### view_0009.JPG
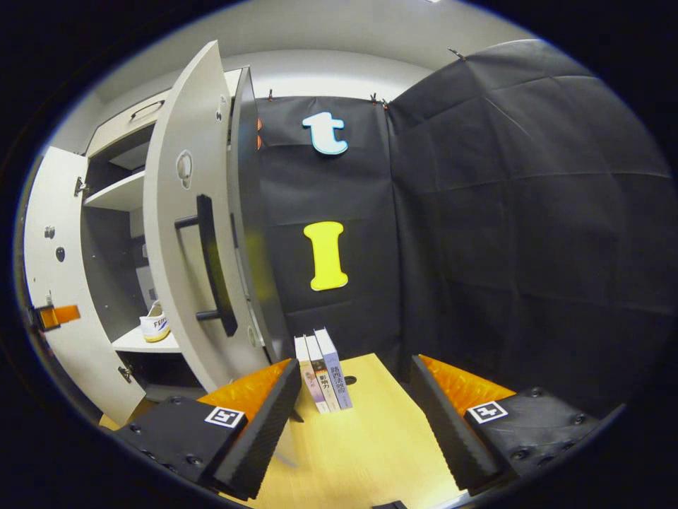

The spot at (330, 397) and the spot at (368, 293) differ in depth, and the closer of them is the spot at (330, 397).
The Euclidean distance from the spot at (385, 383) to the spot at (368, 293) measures 43.9 centimeters.
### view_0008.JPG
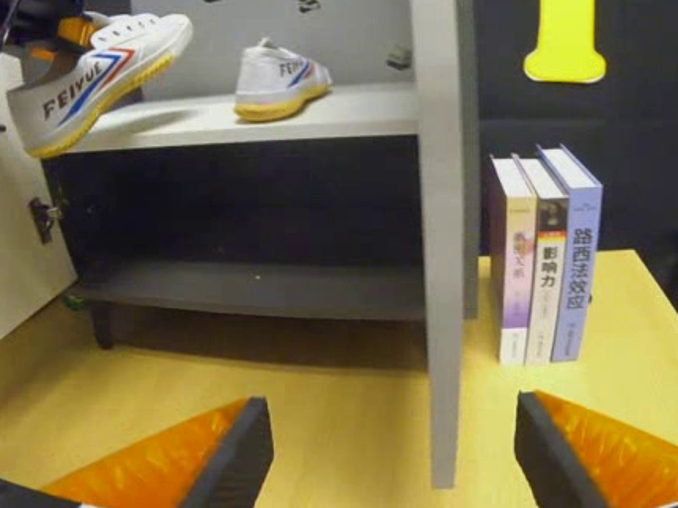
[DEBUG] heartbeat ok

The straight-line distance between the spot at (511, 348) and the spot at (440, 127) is 45.8 centimeters.
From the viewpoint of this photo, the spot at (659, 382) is 47.0 centimeters away.
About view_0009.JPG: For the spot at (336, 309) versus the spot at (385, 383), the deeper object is the spot at (336, 309).
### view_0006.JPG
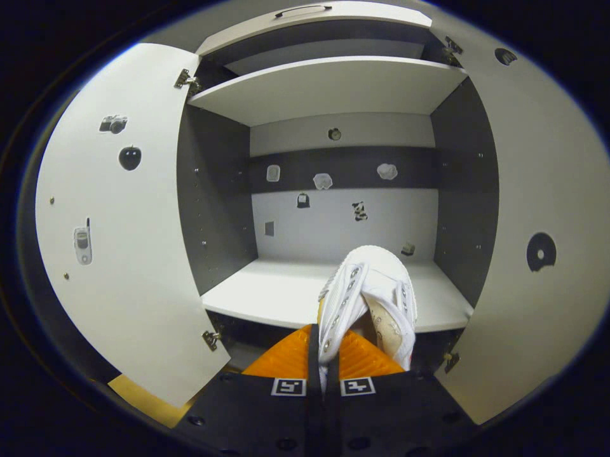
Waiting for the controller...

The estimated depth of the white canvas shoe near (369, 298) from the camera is 12.6 centimeters.
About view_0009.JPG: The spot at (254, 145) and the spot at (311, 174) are 31.5 centimeters apart.
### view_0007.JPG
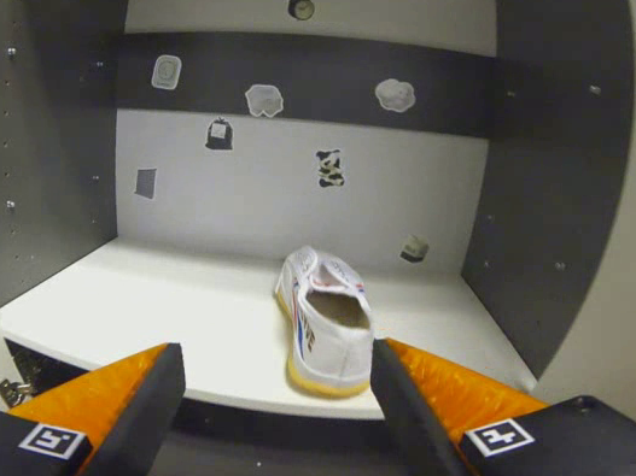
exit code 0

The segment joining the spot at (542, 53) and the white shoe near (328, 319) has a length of 34.3 centimeters.
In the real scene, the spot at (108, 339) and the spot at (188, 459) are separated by 21.0 centimeters, point to point.
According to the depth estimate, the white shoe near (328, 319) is 26.8 centimeters from the camera.
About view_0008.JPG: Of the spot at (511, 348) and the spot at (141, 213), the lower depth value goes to the spot at (511, 348).
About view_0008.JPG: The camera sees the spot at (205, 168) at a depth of 79.9 centimeters.
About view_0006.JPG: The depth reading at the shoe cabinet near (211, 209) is 39.2 centimeters.
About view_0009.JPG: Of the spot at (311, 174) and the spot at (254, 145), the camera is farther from the spot at (311, 174).
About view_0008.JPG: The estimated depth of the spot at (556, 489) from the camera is 10.1 centimeters.
